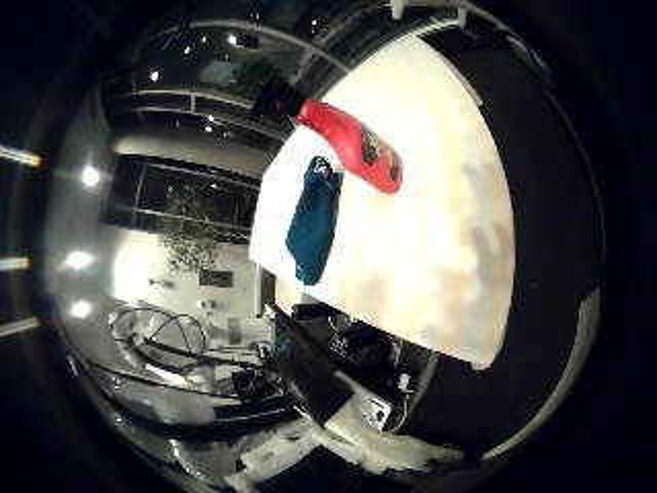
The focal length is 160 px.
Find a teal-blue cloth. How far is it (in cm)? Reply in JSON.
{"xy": [308, 241], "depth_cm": 41.0}
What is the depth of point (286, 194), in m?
0.80
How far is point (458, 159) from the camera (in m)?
0.19
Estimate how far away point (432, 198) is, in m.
0.23
